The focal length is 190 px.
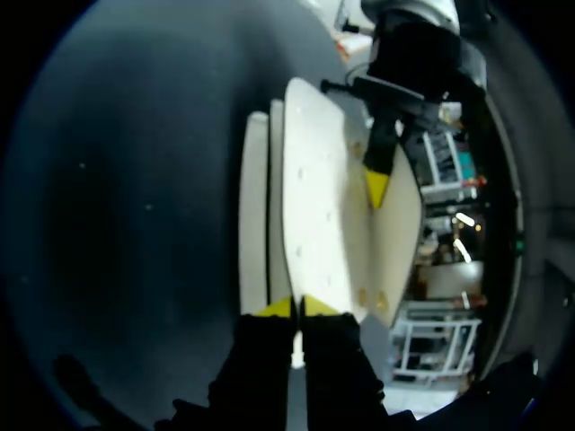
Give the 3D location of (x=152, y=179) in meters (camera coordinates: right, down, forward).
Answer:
(-0.087, -0.027, 0.089)

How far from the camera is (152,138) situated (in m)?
0.088

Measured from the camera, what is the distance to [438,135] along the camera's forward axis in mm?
1856

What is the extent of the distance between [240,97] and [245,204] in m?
0.105

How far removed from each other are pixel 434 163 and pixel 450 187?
1.240ft

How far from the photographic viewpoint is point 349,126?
0.185m

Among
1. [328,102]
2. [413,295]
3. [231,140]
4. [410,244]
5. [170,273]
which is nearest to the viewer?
[170,273]

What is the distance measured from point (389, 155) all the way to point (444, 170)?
2634 millimetres

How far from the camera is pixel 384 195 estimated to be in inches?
6.42

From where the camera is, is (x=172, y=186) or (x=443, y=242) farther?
(x=443, y=242)

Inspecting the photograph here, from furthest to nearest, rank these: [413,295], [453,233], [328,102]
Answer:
[413,295] > [453,233] > [328,102]

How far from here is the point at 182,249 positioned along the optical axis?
0.335 feet

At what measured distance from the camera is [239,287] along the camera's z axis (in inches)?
5.21

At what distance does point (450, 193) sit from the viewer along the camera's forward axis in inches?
77.32

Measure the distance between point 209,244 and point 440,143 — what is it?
2.859 m

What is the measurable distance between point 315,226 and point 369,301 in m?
0.102

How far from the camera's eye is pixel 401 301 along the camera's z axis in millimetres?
117

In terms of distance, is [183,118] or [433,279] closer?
[183,118]

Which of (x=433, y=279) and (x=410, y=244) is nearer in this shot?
(x=410, y=244)

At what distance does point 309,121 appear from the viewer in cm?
13.9

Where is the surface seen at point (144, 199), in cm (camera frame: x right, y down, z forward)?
(-8.9, -1.4, 8.5)

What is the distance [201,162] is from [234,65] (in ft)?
0.395

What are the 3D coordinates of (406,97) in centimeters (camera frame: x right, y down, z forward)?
(8.9, -10.2, 11.2)
